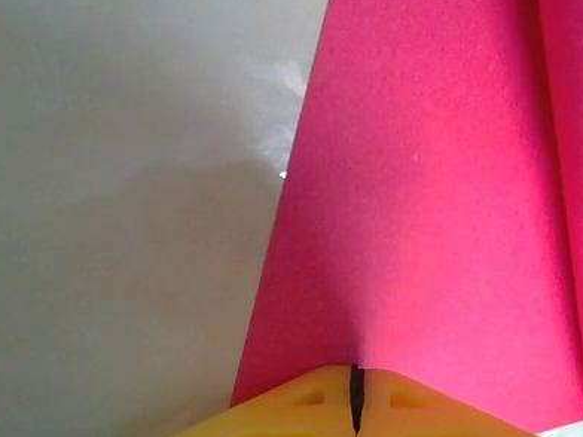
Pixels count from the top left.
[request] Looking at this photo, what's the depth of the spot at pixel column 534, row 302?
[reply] Around 0.109 metres
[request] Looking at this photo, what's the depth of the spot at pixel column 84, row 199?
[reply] Around 0.060 metres
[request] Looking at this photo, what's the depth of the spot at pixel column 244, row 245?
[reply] Around 0.072 metres
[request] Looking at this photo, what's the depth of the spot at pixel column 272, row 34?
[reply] Around 0.061 metres
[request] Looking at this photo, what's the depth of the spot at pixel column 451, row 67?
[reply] Around 0.073 metres
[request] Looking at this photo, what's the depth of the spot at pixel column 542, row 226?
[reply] Around 0.098 metres
